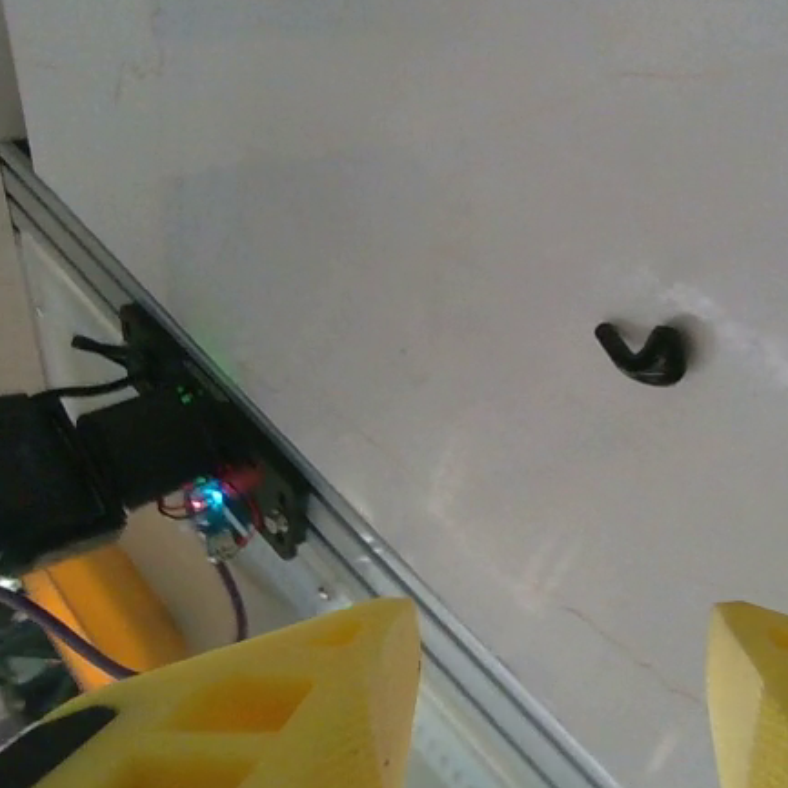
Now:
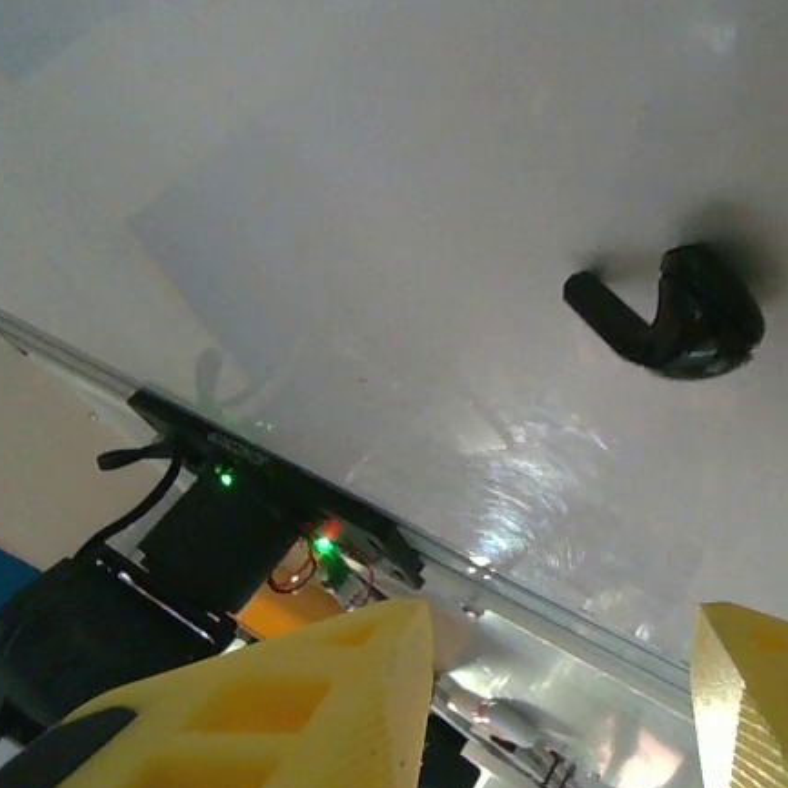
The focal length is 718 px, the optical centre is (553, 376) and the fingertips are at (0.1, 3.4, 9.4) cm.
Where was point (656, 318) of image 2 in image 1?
[640, 351]
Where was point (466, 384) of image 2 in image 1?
[485, 375]
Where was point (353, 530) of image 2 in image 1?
[274, 483]
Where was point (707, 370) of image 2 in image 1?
[654, 382]
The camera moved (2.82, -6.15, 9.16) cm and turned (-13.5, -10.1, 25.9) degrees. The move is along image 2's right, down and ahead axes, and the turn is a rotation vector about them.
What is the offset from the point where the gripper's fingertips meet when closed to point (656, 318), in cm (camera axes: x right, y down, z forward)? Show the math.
In image 1: (640, 351)
Lens distortion: small
Corrected for the turn = (640, 351) rotated by (13.5, 10.1, -25.9) degrees = (714, 109)
Parallax in y = 109 − 318 = -209 px
Pixels from centre = 109 − 376 = -267 px
Depth = (focal length × move down − pixels from centre × move ahead) ÷ parallax = (718 × (-6.15) − (-267) × 9.16) ÷ (-209) = (-4415.7 − (-2445.72)) ÷ (-209) = -1969.98 ÷ (-209) = 9.4 cm
Right of the camera = (x − centre x) × depth ÷ focal length = (656 − 553) × 9.4 ÷ 718 = 1.3 cm
Down from the camera = (y − centre y) × depth ÷ focal length = (318 − 376) × 9.4 ÷ 718 = -0.8 cm
From the fingertips = (right, down, depth) − fingertips = (1.3, -0.8, 9.4) − (0.1, 3.4, 9.4) = (1.2, -4.2, 0.0) cm
Between the fingers? no
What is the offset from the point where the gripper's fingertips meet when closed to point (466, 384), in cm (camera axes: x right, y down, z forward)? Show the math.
In image 1: (485, 375)
Lens distortion: small
Corrected for the turn = (485, 375) rotated by (13.5, 10.1, -25.9) degrees = (576, 210)
Parallax in y = 210 − 384 = -174 px
Pixels from centre = 210 − 376 = -166 px
Depth = (focal length × move down − pixels from centre × move ahead) ÷ parallax = (718 × (-6.15) − (-166) × 9.16) ÷ (-174) = (-4415.7 − (-1520.56)) ÷ (-174) = -2895.14 ÷ (-174) = 16.6 cm
Right of the camera = (x − centre x) × depth ÷ focal length = (466 − 553) × 16.6 ÷ 718 = -2.0 cm
Down from the camera = (y − centre y) × depth ÷ focal length = (384 − 376) × 16.6 ÷ 718 = 0.2 cm
From the fingertips = (right, down, depth) − fingertips = (-2.0, 0.2, 16.6) − (0.1, 3.4, 9.4) = (-2.1, -3.2, 7.2) cm
Between the fingers? no
